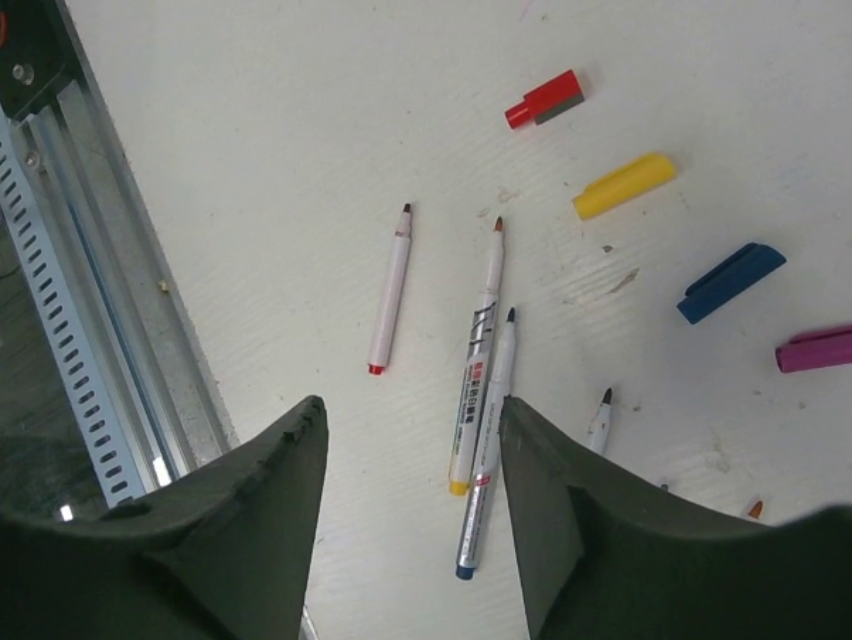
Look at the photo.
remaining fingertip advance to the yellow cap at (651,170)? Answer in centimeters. 12.0 cm
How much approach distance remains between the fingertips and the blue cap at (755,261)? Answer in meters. 0.082 m
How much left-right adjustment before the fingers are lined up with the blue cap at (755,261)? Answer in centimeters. 13.4 cm right
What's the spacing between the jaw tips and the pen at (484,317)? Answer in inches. 4.8 in
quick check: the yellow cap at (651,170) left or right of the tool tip Right
